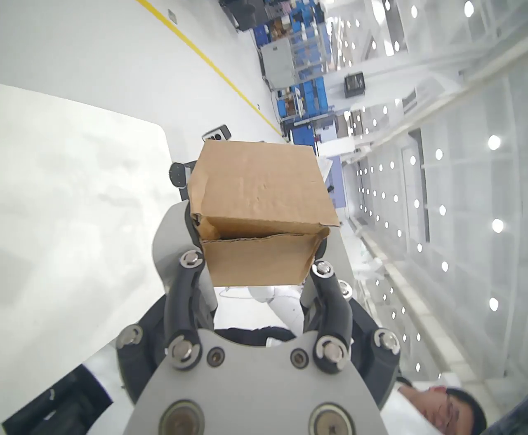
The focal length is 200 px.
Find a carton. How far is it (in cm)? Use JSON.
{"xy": [260, 197], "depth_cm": 10.5}
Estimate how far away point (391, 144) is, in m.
8.208
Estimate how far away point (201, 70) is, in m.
2.333
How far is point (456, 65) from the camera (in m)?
5.114
